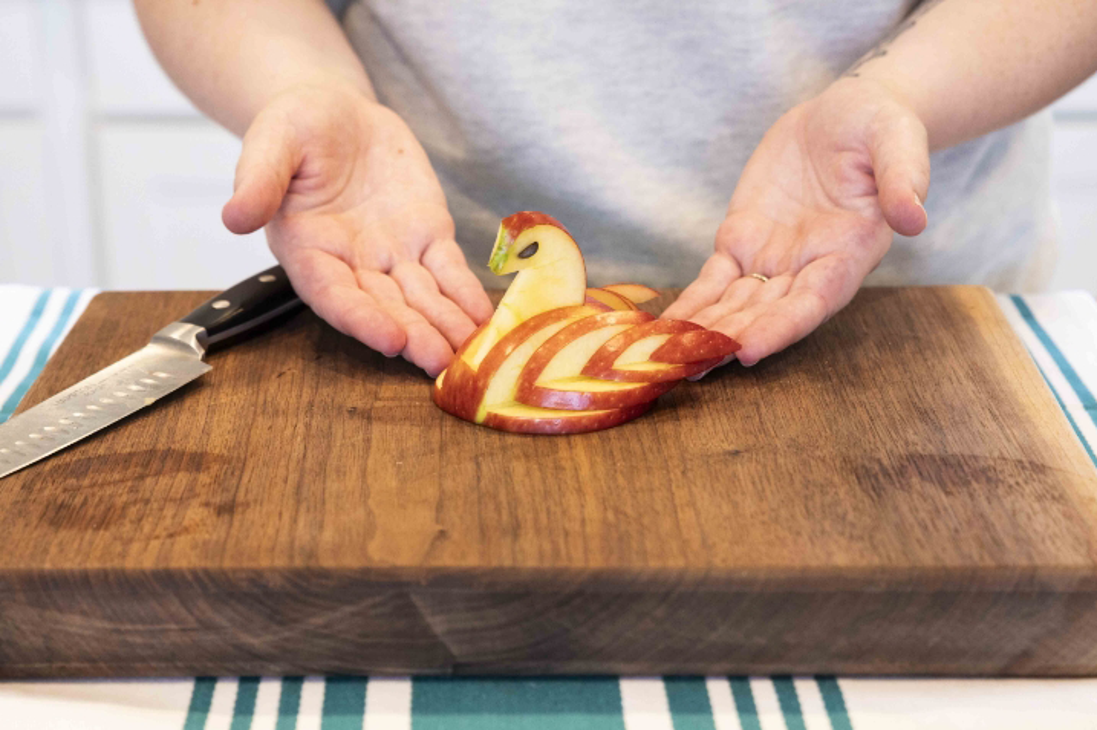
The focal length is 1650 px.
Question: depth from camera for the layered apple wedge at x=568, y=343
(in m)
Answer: 0.547

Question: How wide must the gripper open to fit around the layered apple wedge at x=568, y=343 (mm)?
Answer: 90

